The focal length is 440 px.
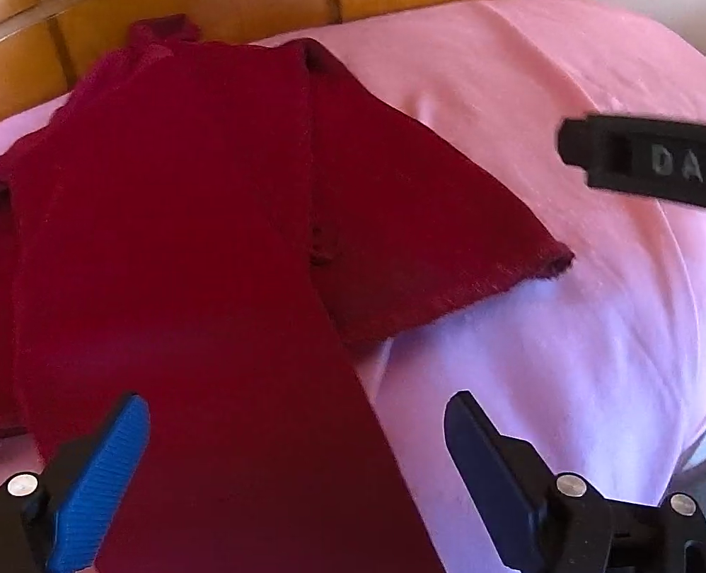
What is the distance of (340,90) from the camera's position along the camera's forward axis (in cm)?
31.8

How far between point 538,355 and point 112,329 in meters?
0.19

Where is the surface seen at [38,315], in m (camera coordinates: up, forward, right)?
(-0.015, 0.166, -0.148)

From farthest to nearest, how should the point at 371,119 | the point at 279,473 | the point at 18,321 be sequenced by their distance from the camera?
1. the point at 371,119
2. the point at 18,321
3. the point at 279,473

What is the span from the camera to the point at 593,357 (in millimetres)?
182

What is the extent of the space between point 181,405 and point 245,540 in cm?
5.8

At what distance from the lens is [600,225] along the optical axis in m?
0.24

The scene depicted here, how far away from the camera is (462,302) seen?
0.636 feet

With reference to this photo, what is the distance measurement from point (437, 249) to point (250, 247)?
0.297ft

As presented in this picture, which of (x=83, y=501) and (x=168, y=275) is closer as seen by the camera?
(x=83, y=501)

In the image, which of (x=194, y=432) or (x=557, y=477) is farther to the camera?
(x=194, y=432)

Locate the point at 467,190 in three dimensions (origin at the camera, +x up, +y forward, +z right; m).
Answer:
(0.053, 0.231, 0.065)

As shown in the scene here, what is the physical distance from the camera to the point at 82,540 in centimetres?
6.1

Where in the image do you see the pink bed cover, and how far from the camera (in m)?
(516, 136), 0.298 m

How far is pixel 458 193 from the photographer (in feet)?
0.76

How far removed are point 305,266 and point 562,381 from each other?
0.429ft

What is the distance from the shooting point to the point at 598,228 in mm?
243

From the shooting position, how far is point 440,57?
0.39 m
